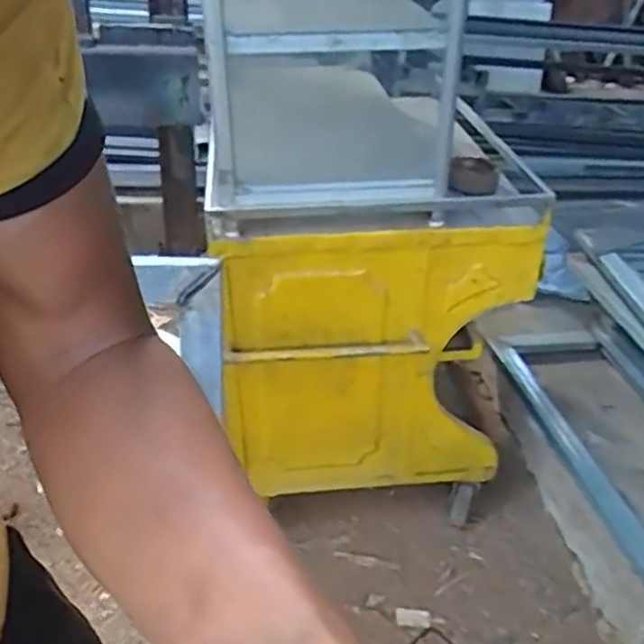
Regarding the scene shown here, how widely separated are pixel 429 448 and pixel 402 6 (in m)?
0.910

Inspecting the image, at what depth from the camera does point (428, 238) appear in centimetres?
122.5

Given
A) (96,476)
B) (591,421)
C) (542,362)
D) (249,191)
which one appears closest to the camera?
(96,476)

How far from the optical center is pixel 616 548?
1360mm

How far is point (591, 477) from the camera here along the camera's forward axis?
1.514 m

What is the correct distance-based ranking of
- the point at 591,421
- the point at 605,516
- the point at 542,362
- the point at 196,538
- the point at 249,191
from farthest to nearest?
the point at 542,362 → the point at 591,421 → the point at 605,516 → the point at 249,191 → the point at 196,538

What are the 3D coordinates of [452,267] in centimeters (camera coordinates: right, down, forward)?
(24.2, -10.1, 124.3)

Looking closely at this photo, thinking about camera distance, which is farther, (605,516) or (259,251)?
(605,516)

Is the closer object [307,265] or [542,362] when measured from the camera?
[307,265]

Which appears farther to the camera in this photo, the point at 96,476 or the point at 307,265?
the point at 307,265

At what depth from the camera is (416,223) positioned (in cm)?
119.4

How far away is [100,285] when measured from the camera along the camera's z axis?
1.026 feet

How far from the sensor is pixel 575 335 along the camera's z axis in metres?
2.033

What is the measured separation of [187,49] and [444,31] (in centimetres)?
71.0

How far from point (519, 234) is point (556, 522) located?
738 mm

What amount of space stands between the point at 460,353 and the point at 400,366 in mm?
187

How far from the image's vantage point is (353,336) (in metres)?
1.268

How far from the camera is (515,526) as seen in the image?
1.631 meters

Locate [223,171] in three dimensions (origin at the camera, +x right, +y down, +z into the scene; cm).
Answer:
(-16.2, -24.6, 110.0)

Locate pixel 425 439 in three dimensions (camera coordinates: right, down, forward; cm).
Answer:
(23.0, 26.2, 149.3)

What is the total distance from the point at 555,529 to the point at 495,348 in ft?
1.682

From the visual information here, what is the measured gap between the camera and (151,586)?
25.0cm

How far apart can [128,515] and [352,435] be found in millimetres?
1169
